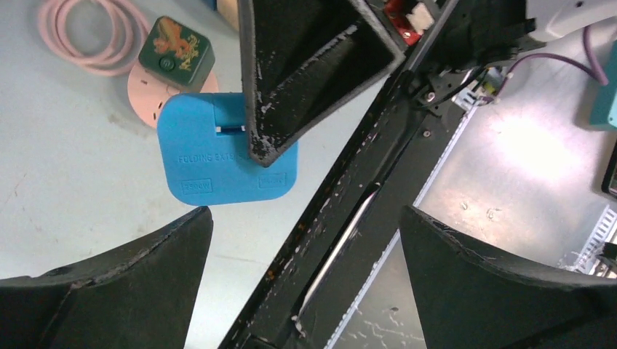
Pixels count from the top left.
Operator: Given the fingertips' 0.03 m straight-line range, does the blue folding extension socket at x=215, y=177 lie in range?
Options: Yes | No
Robot: No
Operator: To line up with the dark green box-shaped adapter, does the gripper go right or left?
Options: left | right
Robot: left
Operator: which direction in depth does the blue folding extension socket travel to get to the dark green box-shaped adapter: farther from the camera or closer to it?
Options: closer | farther
Robot: farther
